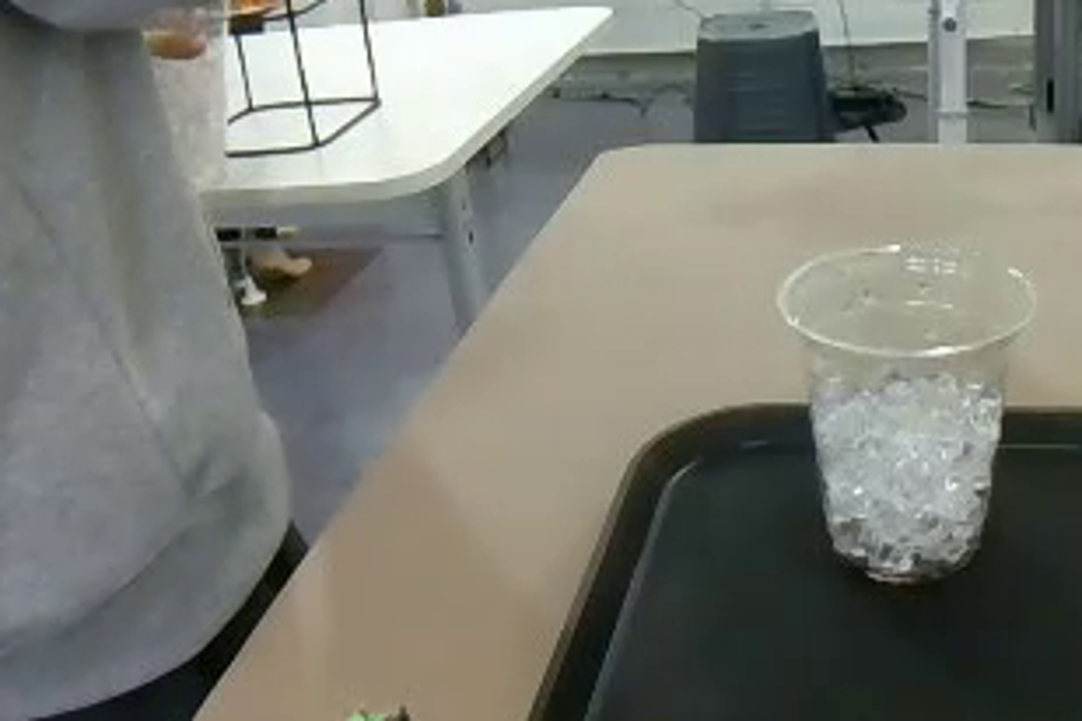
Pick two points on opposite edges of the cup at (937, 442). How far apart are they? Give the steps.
Physical span ~ 12.2 cm
Edges: (894, 248), (965, 562)
Span in pixels = sqrt((965 - 894)**2 + (562 - 248)**2) = 322 px
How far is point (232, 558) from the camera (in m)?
0.553
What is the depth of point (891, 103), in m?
3.714
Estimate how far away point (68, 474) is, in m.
0.457
